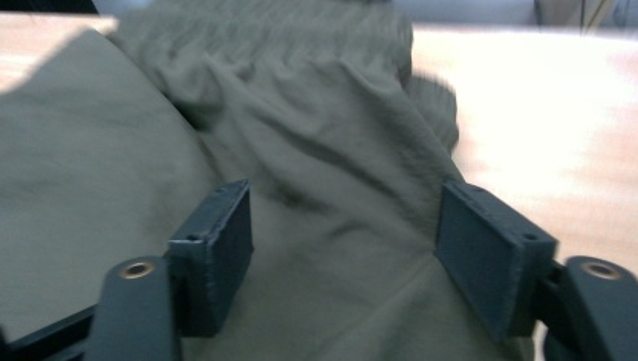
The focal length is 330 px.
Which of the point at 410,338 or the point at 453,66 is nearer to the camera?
the point at 410,338

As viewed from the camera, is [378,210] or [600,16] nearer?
[378,210]

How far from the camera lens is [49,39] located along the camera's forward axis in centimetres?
27.0

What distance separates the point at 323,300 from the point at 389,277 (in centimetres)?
2.2

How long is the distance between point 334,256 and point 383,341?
0.032 metres

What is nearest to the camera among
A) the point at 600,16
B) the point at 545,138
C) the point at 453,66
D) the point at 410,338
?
the point at 410,338

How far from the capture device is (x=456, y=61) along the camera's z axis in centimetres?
20.1

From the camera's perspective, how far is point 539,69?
190 mm

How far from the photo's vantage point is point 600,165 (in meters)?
0.144

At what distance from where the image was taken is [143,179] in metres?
0.159

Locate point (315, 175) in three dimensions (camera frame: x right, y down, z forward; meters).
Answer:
(-0.001, -0.002, 0.145)

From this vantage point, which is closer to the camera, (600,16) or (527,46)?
(527,46)

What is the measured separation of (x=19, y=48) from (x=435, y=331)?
1.163 feet

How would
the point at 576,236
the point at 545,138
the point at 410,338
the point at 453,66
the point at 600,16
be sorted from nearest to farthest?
the point at 410,338, the point at 576,236, the point at 545,138, the point at 453,66, the point at 600,16

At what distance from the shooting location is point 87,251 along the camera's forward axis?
0.419 ft

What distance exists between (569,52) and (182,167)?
0.755ft

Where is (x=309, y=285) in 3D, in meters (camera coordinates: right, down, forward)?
(-0.003, 0.033, 0.105)

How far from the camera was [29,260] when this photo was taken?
0.125 metres

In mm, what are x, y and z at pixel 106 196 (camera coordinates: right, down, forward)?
(-98, 7, 151)

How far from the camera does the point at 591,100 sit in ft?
0.559

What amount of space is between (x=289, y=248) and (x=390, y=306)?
0.130 feet

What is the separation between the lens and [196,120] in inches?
7.47
